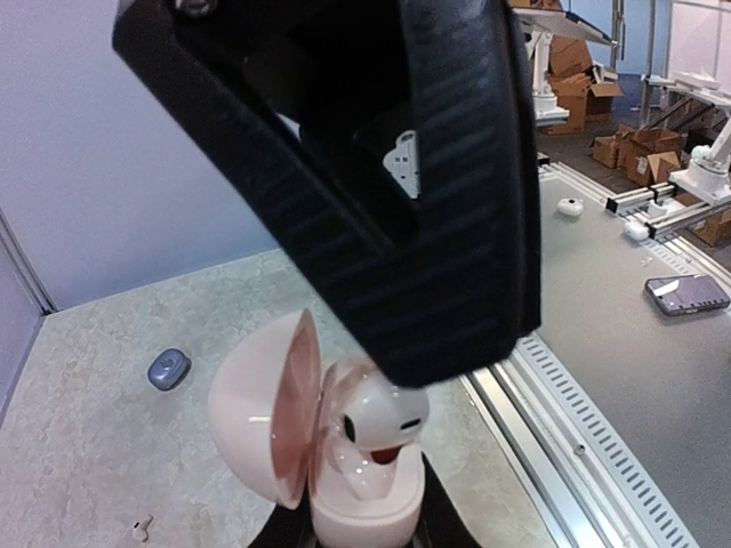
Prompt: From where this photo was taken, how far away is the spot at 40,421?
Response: 41.8 centimeters.

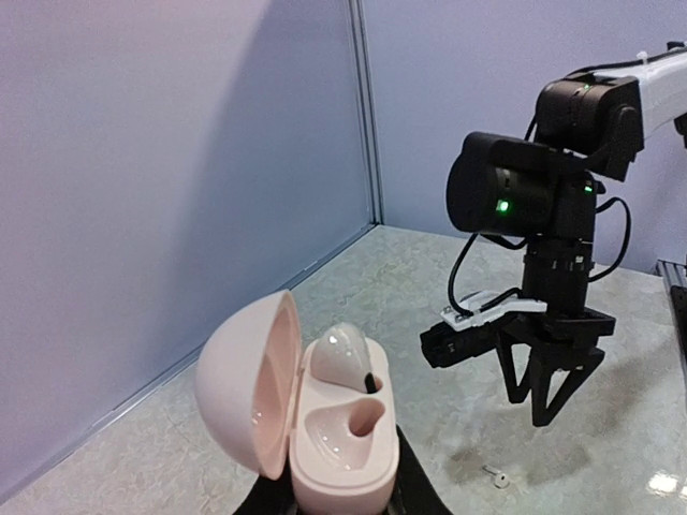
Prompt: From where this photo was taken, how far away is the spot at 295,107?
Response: 68.8 centimeters.

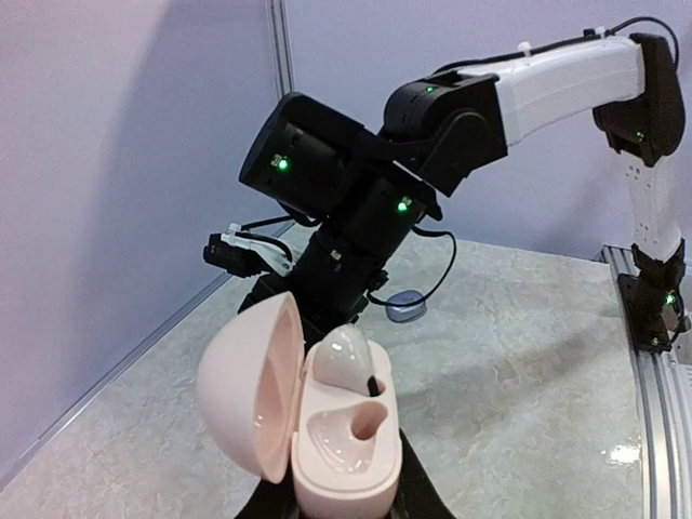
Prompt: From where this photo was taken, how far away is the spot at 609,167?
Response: 57.9 centimeters.

